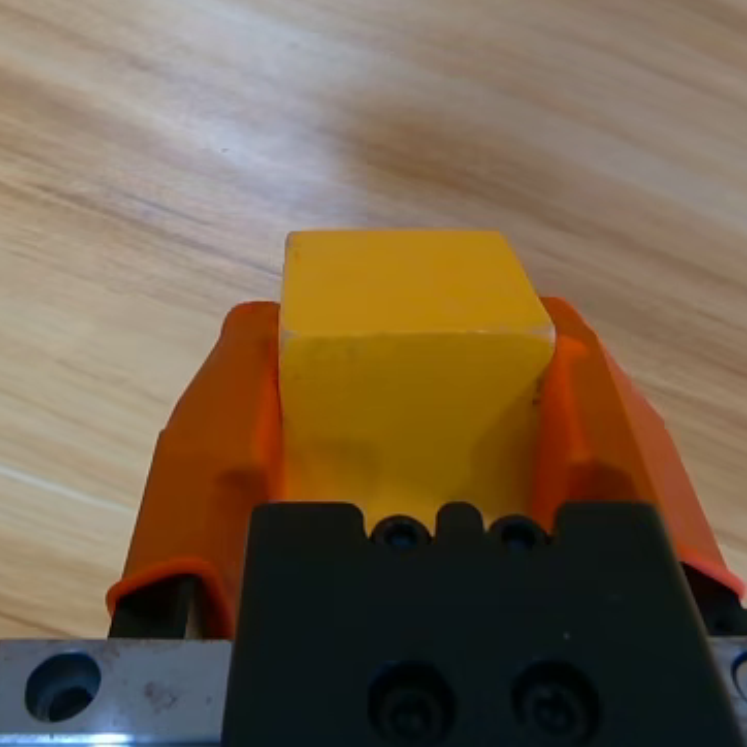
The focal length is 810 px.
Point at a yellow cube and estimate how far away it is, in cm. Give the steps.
Position in the image: (415, 331)
Edge pixels: (279, 379), (539, 379)
Apparent size = 539 - 279 = 260 px
Actual size ~ 4.0 cm
Distance = focal length * actual size / apparent size = 810 * 4.0 / 260 = 12.5 cm
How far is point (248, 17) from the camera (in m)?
0.20
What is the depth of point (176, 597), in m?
0.09
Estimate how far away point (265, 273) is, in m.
0.23
